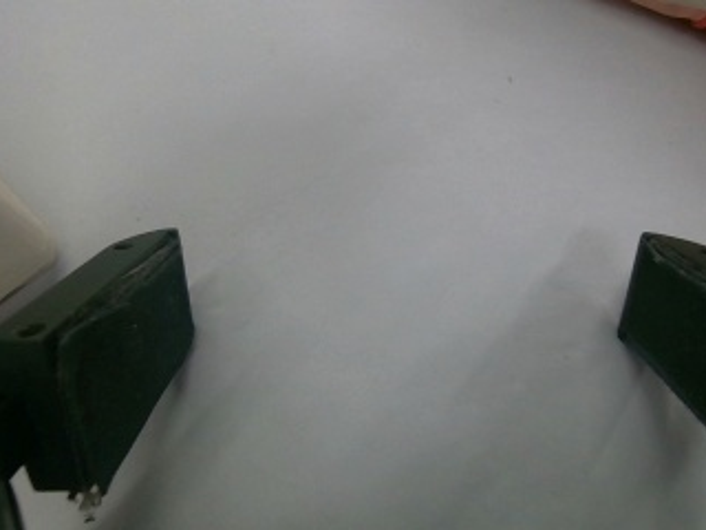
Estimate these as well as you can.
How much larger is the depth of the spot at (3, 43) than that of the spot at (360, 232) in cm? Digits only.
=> 2.4
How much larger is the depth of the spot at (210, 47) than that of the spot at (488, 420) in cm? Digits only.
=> 4.1
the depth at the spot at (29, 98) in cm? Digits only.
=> 12.0
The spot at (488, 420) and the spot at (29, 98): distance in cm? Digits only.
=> 13.0
